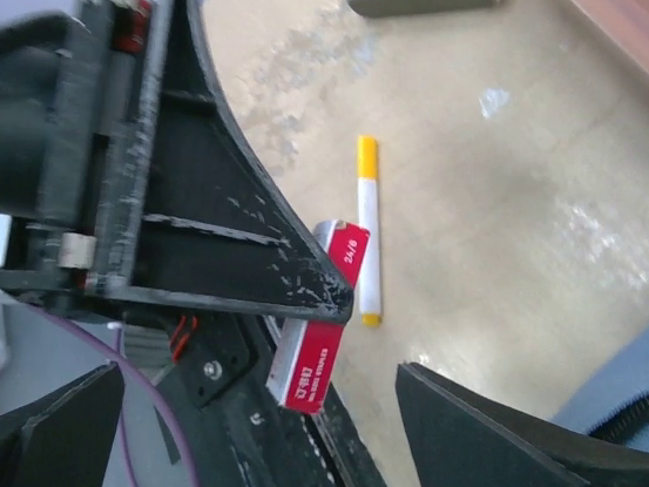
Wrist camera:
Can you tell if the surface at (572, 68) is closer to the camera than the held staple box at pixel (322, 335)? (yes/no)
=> No
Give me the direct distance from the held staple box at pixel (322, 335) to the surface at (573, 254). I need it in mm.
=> My estimate is 144 mm.
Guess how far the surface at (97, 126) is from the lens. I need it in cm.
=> Roughly 14.3 cm.
